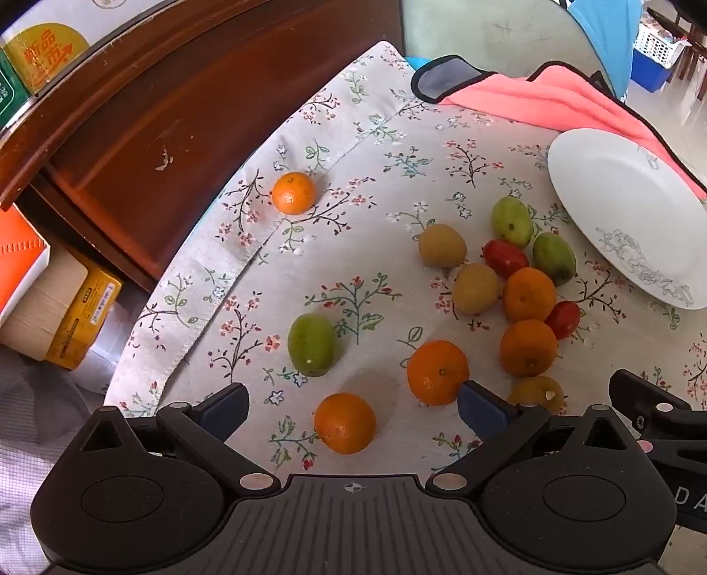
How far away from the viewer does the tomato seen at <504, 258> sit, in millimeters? About 187 mm.
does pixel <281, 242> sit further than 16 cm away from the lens yep
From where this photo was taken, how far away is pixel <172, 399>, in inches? I'd say 7.7 in.
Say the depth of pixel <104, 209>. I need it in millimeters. It's 163 mm away.
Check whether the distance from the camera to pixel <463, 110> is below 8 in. nope
